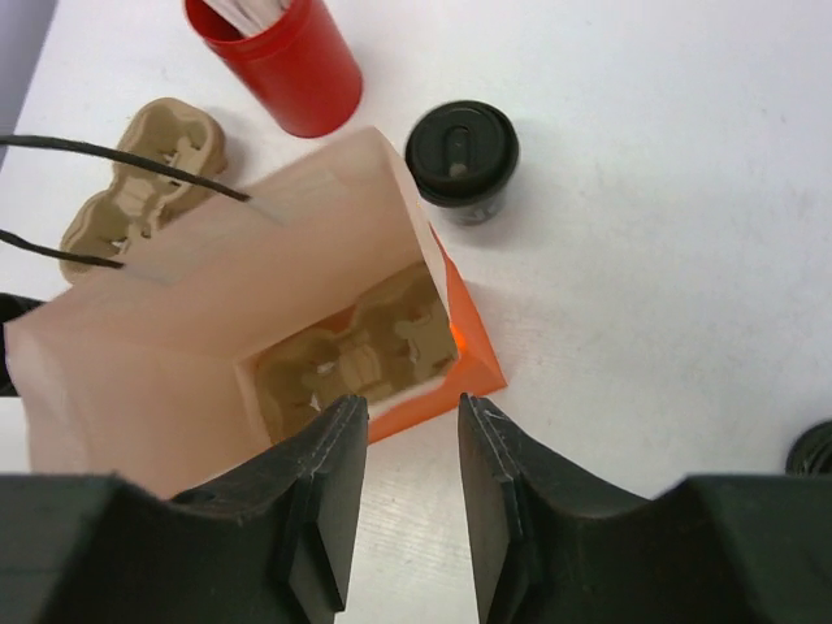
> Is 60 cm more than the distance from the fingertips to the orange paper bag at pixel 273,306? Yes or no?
Yes.
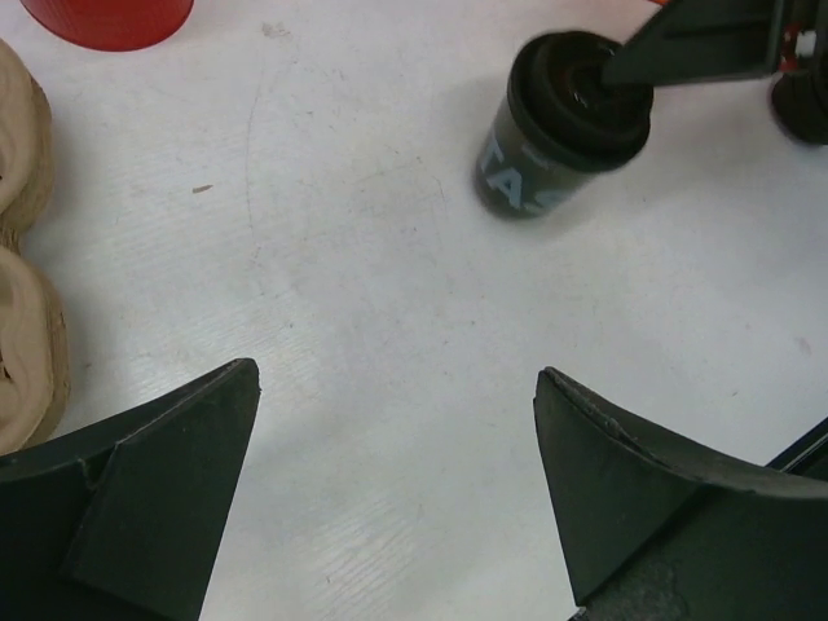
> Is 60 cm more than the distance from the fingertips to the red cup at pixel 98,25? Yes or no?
Yes.
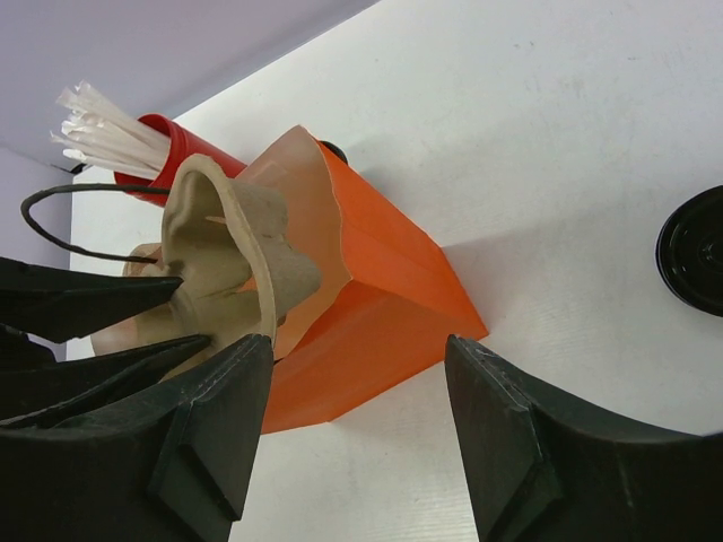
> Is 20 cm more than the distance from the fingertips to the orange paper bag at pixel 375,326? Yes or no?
Yes.
